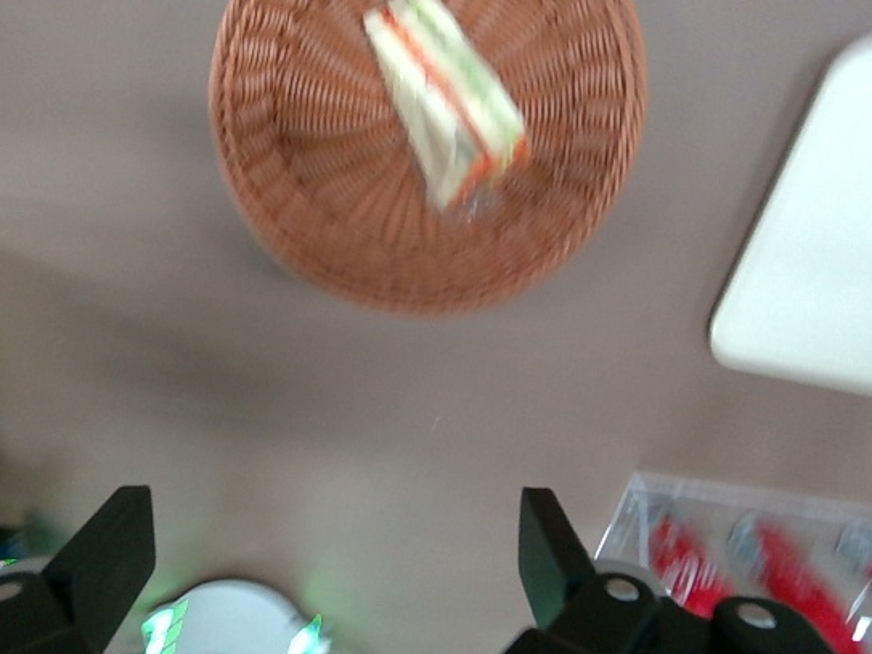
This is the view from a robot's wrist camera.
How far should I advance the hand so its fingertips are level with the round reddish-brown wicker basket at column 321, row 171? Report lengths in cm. 33.8 centimetres or so.
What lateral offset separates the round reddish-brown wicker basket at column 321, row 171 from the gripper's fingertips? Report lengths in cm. 3.7 centimetres to the left.
